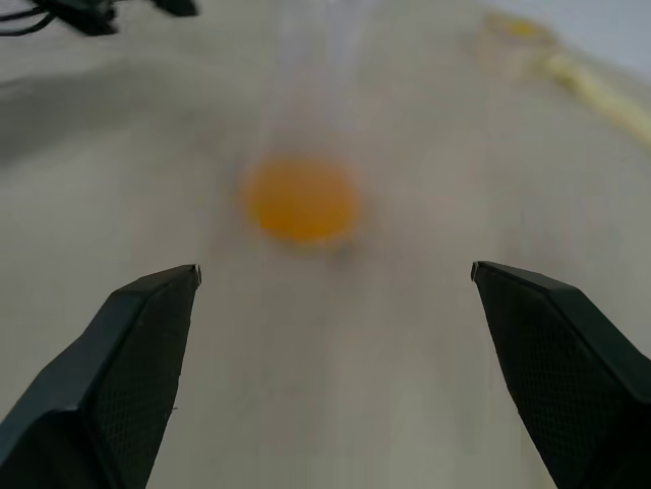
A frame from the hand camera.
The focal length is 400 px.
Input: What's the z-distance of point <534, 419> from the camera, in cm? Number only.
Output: 7.4
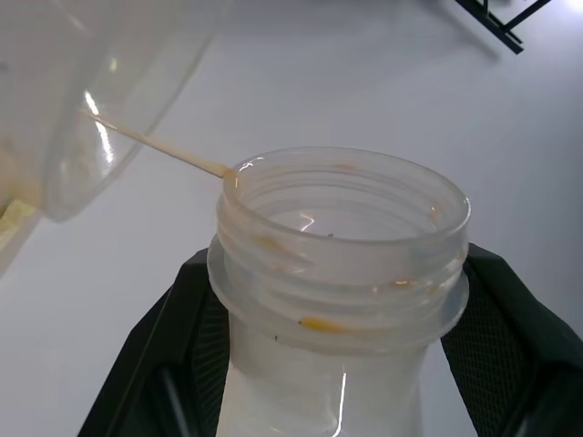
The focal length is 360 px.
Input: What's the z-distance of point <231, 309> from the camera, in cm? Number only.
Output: 6.6
